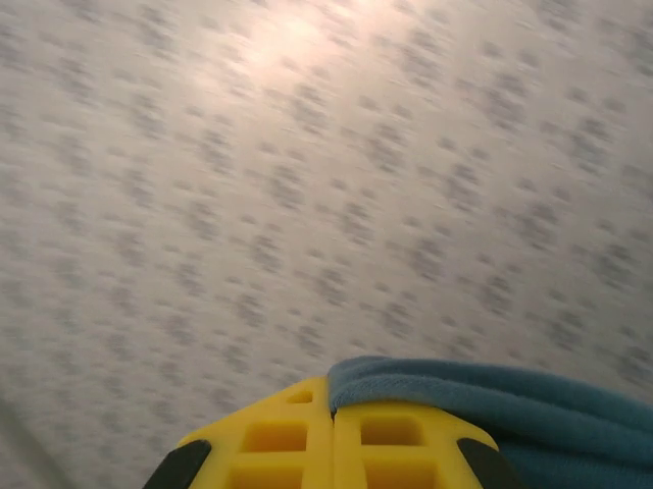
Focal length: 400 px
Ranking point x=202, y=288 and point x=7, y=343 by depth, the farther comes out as point x=7, y=343.
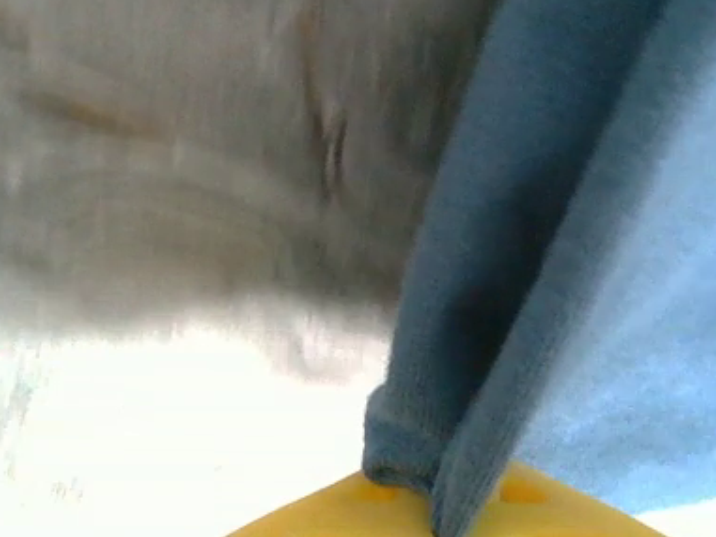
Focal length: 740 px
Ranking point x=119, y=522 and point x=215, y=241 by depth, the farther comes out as point x=119, y=522.
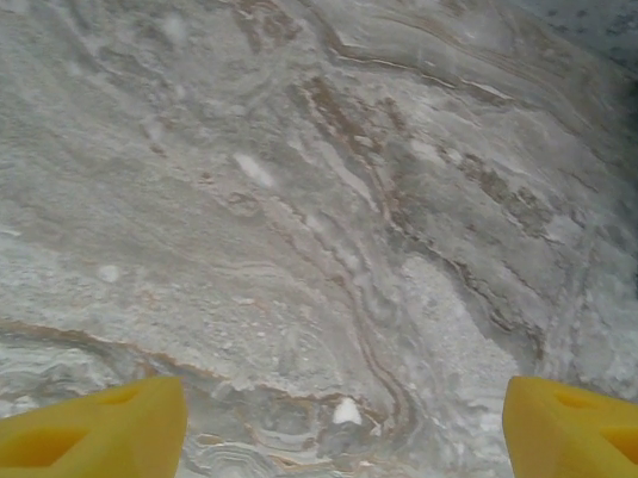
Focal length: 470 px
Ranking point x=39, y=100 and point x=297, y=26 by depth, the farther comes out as point x=297, y=26.
